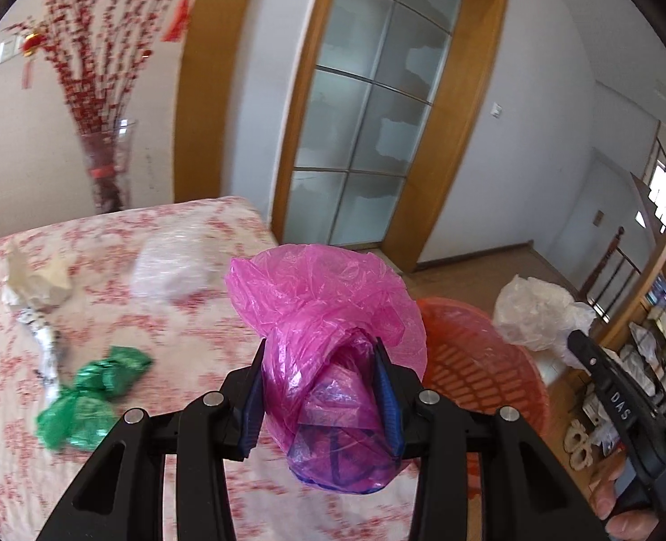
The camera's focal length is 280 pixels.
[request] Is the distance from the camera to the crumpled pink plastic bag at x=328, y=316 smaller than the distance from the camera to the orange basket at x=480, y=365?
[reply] yes
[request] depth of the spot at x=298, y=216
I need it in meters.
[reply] 1.474 m
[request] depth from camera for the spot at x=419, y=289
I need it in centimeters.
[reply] 170.9 cm
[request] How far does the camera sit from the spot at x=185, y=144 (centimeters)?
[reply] 67.9 cm
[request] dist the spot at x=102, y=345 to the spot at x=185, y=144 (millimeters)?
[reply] 700 mm
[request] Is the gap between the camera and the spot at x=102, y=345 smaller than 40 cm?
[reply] yes
